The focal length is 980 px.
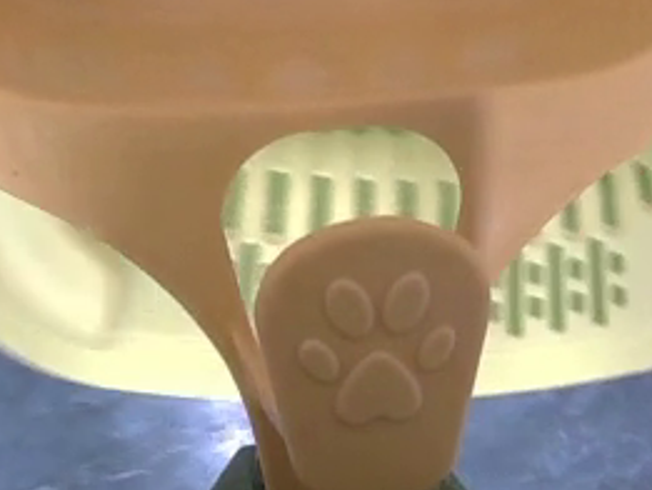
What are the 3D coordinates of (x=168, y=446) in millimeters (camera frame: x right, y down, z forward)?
(-59, 76, 363)

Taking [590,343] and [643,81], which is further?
[590,343]

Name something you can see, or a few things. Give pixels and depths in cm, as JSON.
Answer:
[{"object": "orange slotted scoop", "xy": [360, 51], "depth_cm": 9.5}]

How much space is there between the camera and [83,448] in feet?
1.170

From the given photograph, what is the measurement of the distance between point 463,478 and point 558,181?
314 mm

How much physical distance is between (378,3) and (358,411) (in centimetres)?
4.1

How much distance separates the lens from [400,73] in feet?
0.306

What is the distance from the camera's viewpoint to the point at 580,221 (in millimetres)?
280

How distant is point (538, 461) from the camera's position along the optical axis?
1.308 feet

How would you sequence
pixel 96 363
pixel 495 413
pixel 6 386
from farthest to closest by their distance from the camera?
pixel 495 413 > pixel 6 386 > pixel 96 363

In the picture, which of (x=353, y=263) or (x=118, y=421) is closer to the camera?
(x=353, y=263)

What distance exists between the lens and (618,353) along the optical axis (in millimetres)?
288

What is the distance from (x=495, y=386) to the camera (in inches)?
11.18

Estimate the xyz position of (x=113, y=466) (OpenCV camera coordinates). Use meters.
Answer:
(-0.079, 0.083, 0.360)

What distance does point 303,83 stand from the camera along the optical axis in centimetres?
9.2

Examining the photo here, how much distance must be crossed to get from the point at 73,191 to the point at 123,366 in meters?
0.176

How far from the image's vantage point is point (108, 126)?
0.088 meters

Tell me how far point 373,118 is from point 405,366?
2.6 centimetres
